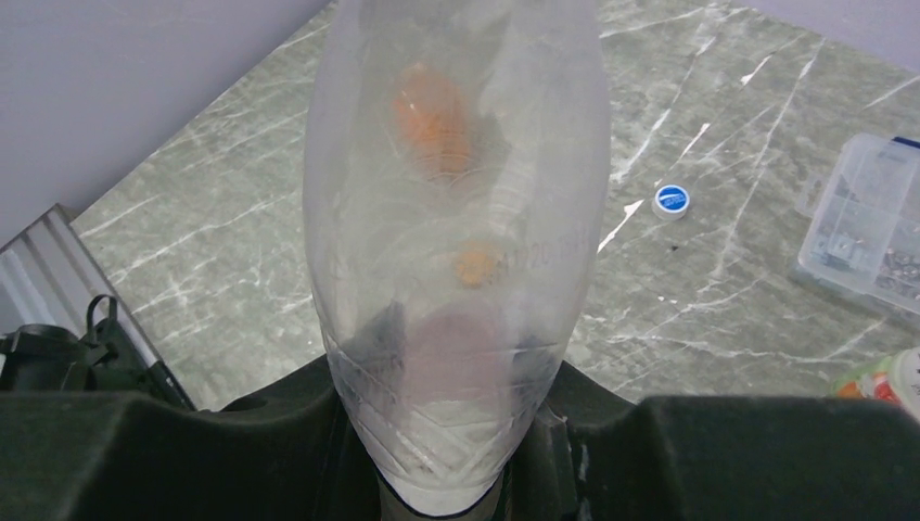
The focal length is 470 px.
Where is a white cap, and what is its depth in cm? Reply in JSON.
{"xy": [672, 198], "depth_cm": 43.2}
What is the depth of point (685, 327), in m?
0.400
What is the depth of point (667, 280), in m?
0.417
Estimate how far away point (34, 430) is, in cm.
3.2
